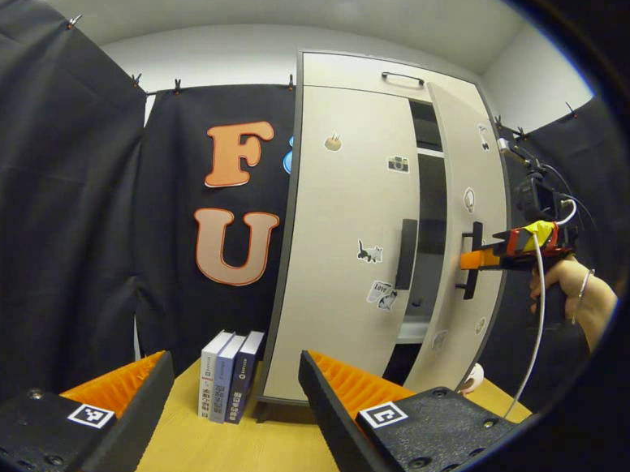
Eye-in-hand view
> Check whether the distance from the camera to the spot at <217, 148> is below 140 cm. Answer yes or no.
Yes.
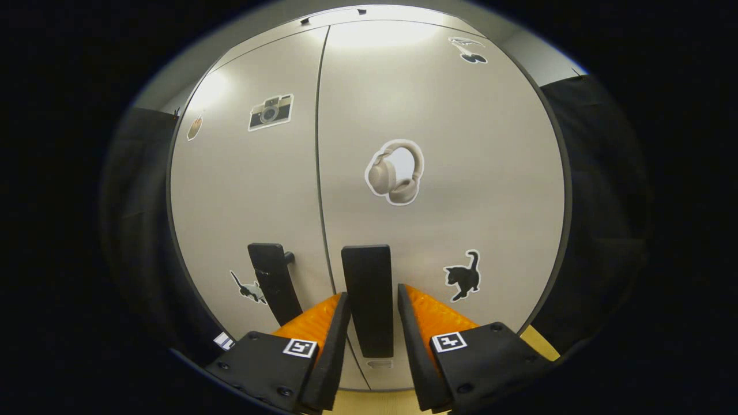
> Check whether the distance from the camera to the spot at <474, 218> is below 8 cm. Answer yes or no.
No.
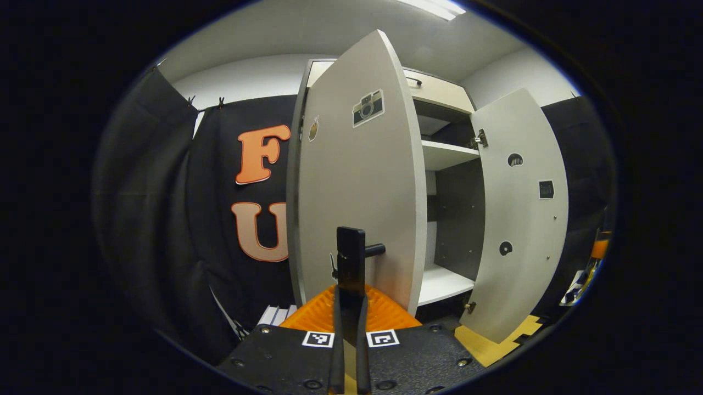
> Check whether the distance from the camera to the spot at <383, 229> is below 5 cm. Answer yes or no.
No.
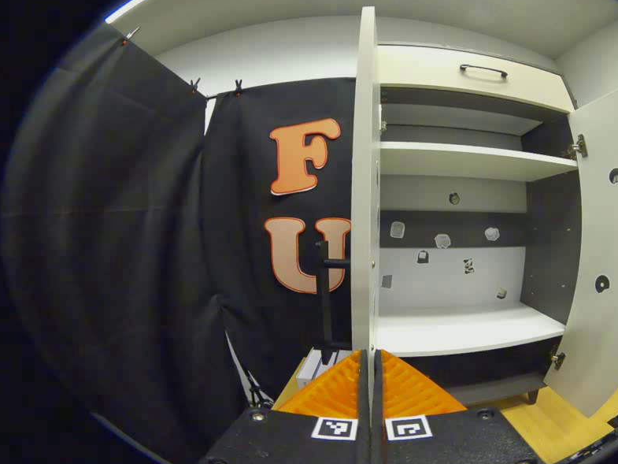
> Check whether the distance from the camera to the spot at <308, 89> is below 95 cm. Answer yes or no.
Yes.
